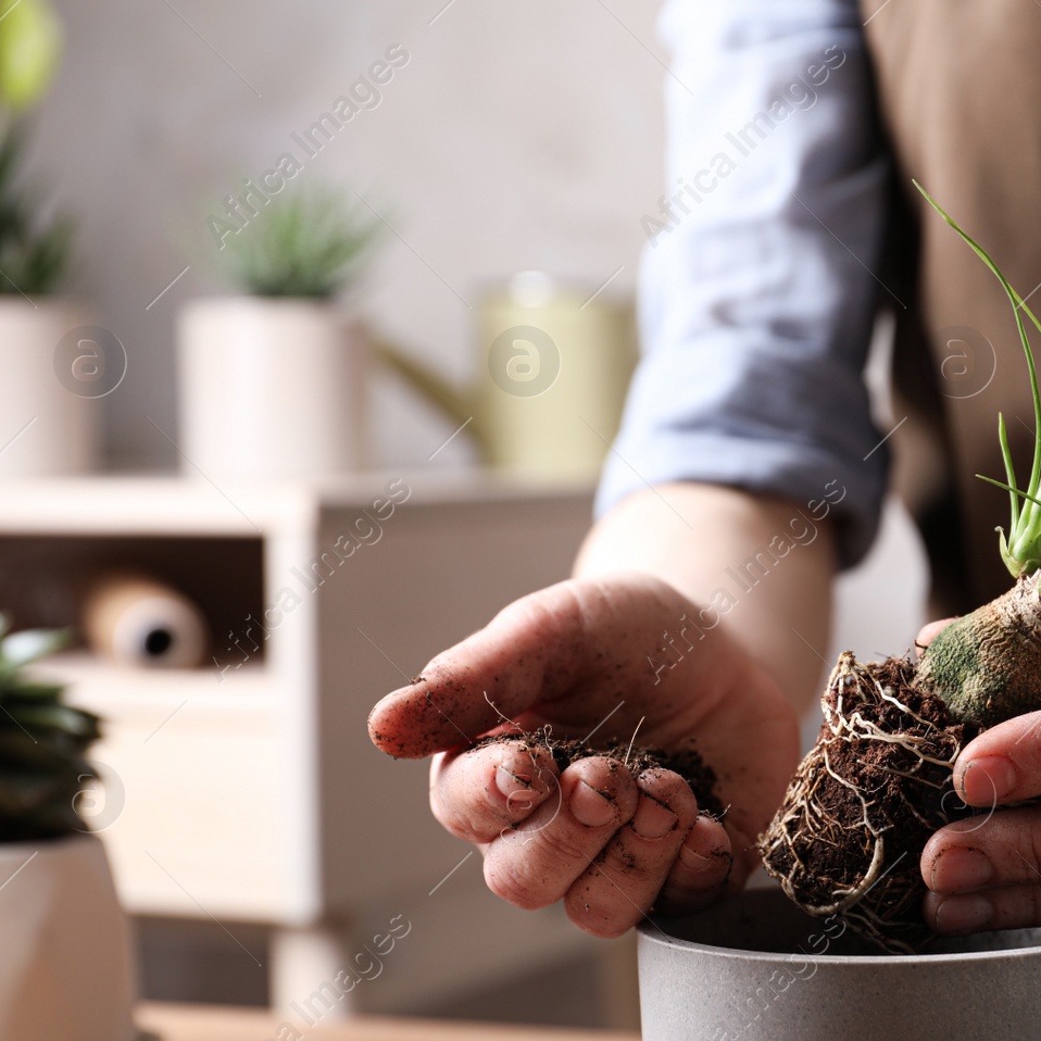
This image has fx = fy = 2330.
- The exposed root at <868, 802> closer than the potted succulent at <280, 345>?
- yes
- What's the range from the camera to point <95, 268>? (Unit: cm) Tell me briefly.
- The depth of point <95, 268> is 172.7 centimeters.
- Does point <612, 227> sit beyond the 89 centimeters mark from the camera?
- yes
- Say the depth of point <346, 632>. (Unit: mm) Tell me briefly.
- Point <346, 632> lies at roughly 1230 millimeters from the camera.
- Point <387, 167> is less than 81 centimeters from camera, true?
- no
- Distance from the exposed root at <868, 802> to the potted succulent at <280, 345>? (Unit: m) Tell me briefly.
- Between the potted succulent at <280, 345> and the exposed root at <868, 802>, the distance is 0.871 meters.
